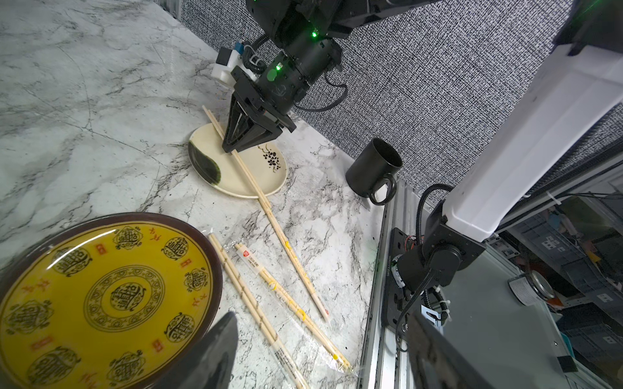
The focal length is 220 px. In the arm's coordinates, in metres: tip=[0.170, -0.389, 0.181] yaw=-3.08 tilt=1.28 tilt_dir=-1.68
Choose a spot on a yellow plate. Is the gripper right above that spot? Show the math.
Yellow plate: pixel (111, 299)
Spot straight below the gripper: (230, 373)
Gap right in the image ≈ -0.113 m
Gap up in the image ≈ 0.041 m
Image right, in the arm's axes = (cos(yaw), sin(yaw)) = (cos(-3.08), sin(-3.08)) = (-0.998, -0.062)
Image up, in the arm's axes = (-sin(yaw), cos(yaw)) = (0.062, -0.998)
Move = gap right · image right + gap up · image up = -0.113 · (-0.998, -0.062) + 0.041 · (0.062, -0.998) = (0.115, -0.034) m
Target = tip + move = (0.170, -0.389) + (0.115, -0.034) = (0.285, -0.423) m
Distance to move = √(0.115² + (-0.034)²) = 0.120 m
Lined up (within 0.02 m)? 0.120 ≥ 0.02, so no
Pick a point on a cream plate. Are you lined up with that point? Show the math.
Cream plate: pixel (215, 165)
Spot straight below the gripper: (230, 373)
Gap right in the image ≈ -0.084 m
Gap up in the image ≈ 0.223 m
Image right, in the arm's axes = (cos(yaw), sin(yaw)) = (cos(-3.08), sin(-3.08)) = (-0.998, -0.062)
Image up, in the arm's axes = (-sin(yaw), cos(yaw)) = (0.062, -0.998)
Move = gap right · image right + gap up · image up = -0.084 · (-0.998, -0.062) + 0.223 · (0.062, -0.998) = (0.098, -0.217) m
Target = tip + move = (0.170, -0.389) + (0.098, -0.217) = (0.268, -0.606) m
Distance to move = √(0.098² + (-0.217)²) = 0.238 m
Lined up (within 0.02 m)? 0.238 ≥ 0.02, so no
